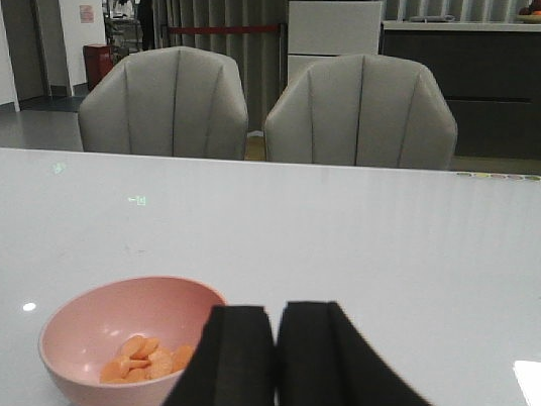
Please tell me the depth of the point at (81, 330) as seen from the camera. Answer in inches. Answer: Around 14.9 in.
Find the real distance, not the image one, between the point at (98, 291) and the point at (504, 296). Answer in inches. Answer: 15.4 in
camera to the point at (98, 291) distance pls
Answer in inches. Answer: 15.8 in.
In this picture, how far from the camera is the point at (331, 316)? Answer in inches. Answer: Around 4.2 in.
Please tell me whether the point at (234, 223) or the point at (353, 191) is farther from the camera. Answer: The point at (353, 191), I'd say.
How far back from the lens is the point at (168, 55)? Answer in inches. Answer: It's about 56.4 in away.
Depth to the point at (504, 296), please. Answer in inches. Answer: Roughly 20.0 in from the viewpoint.
